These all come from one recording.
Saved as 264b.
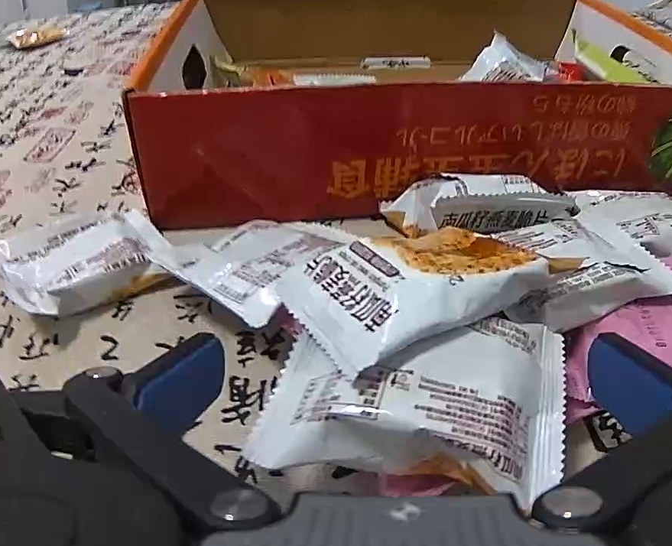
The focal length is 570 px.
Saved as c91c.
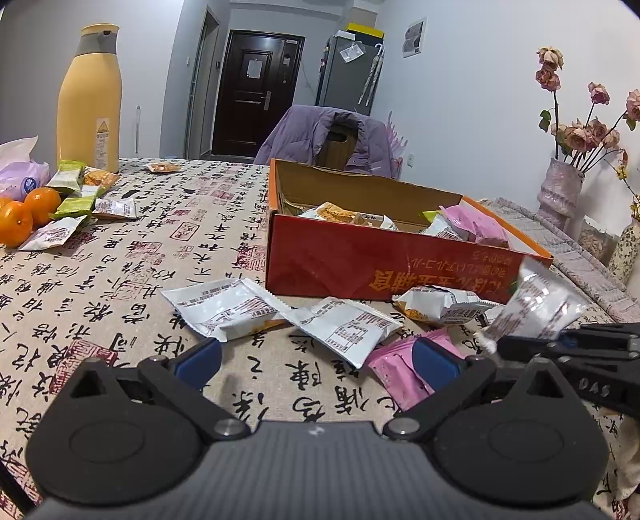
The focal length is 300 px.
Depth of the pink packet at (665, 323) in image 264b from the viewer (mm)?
183
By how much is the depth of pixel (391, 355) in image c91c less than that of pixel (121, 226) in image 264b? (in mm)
71
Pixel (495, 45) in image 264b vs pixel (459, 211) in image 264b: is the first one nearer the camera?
no
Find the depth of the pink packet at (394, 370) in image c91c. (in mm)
171
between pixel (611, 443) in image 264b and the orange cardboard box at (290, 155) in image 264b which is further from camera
orange cardboard box at (290, 155) in image 264b
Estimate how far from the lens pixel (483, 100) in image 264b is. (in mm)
237
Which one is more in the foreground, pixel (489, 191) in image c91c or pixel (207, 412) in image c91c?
pixel (207, 412) in image c91c
